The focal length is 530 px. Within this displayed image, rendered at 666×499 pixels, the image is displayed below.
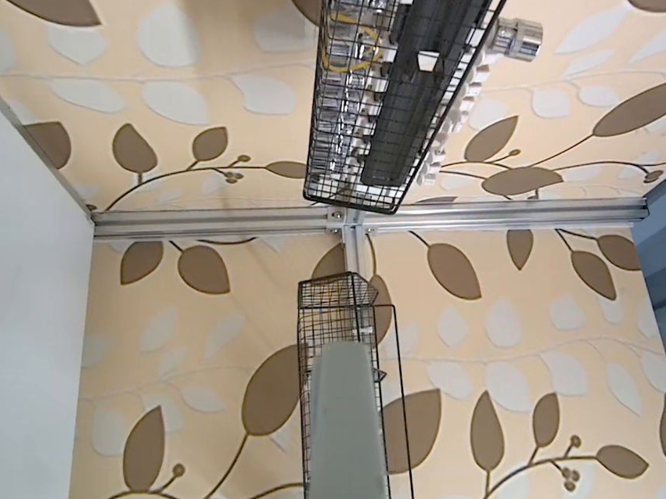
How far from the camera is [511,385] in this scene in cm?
82.6

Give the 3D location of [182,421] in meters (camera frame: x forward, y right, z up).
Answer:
(0.778, -0.222, -0.241)

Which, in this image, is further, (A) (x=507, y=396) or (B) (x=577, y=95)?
(A) (x=507, y=396)

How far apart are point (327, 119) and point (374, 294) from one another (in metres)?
0.475

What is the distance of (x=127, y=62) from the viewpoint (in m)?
0.558

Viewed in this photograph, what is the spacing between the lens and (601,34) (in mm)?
565

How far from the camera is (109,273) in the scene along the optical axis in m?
0.849

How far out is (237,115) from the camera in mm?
651

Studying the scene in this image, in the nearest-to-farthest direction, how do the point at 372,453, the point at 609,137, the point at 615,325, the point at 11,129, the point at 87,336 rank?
1. the point at 372,453
2. the point at 11,129
3. the point at 609,137
4. the point at 87,336
5. the point at 615,325

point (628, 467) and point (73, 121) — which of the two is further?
point (628, 467)

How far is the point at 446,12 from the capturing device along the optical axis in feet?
1.008

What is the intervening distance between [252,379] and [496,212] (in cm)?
49.0

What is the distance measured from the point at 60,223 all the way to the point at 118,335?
0.207m

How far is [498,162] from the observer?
79.1 cm

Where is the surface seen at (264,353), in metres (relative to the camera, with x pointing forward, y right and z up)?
(0.824, -0.107, -0.154)

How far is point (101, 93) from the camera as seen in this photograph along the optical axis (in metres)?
0.598

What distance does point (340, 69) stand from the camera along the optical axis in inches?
13.04

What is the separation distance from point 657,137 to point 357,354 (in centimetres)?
83.5

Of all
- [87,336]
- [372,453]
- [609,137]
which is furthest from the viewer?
[87,336]

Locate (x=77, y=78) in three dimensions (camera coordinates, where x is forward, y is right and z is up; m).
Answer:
(0.575, -0.274, 0.171)

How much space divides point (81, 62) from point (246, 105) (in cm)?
17.7

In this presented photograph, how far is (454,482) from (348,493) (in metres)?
0.773

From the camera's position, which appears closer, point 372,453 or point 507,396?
point 372,453
